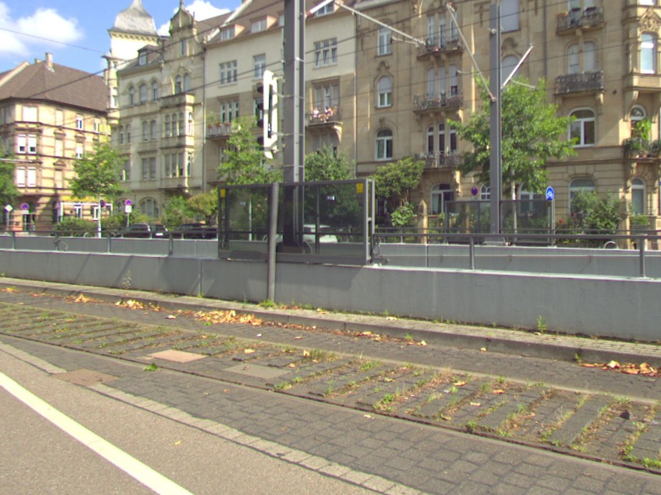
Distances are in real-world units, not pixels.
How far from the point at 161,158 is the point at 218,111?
723 cm

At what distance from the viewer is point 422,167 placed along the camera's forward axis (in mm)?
36435

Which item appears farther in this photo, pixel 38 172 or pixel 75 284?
pixel 38 172

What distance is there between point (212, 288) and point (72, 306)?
270cm

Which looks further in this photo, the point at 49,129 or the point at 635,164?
the point at 49,129

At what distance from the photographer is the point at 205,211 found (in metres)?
43.1

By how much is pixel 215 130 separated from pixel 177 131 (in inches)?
193

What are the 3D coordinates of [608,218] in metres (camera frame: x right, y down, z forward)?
(12.51, -1.24, 25.94)

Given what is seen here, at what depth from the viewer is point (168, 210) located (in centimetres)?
5112

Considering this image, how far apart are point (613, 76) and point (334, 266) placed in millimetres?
28072

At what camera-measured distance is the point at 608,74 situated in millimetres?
30533

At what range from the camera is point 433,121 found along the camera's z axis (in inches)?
1465

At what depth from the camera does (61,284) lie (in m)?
13.3

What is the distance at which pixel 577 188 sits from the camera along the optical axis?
32445mm

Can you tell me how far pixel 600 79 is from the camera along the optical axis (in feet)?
99.6

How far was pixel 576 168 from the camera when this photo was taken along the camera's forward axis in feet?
105

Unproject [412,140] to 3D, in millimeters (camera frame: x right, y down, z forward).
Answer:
(5408, -6832, 38362)

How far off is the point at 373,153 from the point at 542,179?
18926 mm

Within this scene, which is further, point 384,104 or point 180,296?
point 384,104

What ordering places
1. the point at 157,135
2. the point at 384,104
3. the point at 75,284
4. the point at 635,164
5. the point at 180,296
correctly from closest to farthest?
the point at 180,296
the point at 75,284
the point at 635,164
the point at 384,104
the point at 157,135

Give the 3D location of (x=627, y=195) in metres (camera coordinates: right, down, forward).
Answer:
(15.78, -2.66, 30.57)

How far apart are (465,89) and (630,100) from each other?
979 cm

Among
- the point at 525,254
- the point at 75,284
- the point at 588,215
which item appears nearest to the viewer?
the point at 75,284
